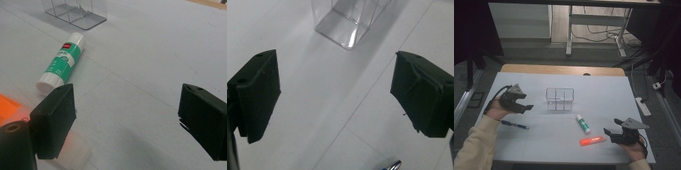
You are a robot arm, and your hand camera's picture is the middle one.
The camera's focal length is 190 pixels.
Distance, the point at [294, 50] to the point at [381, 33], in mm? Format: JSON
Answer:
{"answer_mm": 111}
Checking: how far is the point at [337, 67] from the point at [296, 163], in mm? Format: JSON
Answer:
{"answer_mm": 112}
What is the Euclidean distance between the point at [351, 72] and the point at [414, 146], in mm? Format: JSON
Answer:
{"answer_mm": 100}
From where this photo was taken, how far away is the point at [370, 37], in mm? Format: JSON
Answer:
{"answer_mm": 234}
